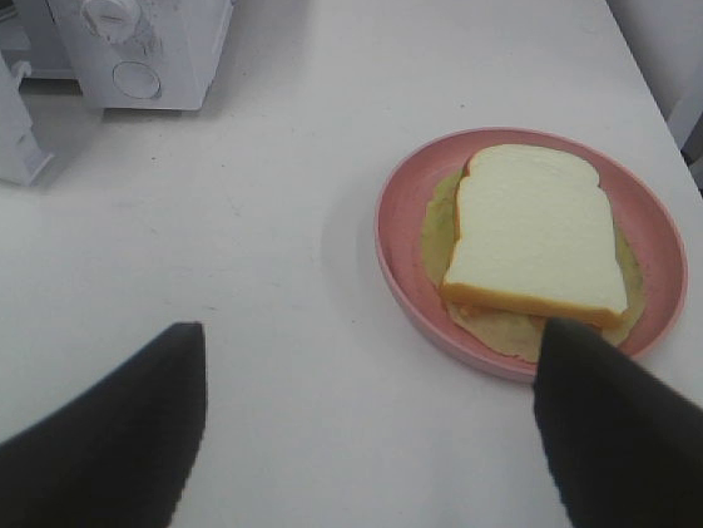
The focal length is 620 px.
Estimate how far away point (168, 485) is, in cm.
10.0
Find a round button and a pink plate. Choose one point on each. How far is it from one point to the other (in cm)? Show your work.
Round button: at (137, 79), depth ≈ 49.5 cm
Pink plate: at (645, 223), depth ≈ 44.3 cm
Offset across the image ≈ 39.3 cm
Depth offset = 49.5 - 44.3 = 5.2 cm
Total distance = √(offset across the image² + depth offset²) = √(39.3² + 5.2²) = 39.6 cm
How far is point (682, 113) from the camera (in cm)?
59.0
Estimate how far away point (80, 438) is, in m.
0.077
